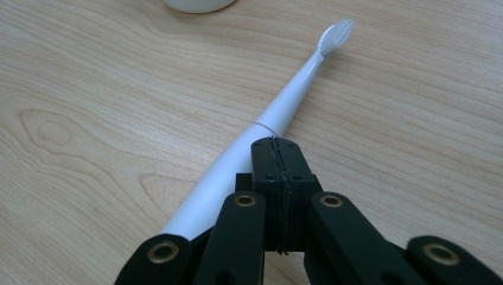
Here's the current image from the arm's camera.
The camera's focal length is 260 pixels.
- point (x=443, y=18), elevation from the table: 0.0 centimetres.
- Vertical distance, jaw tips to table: 1.9 centimetres.
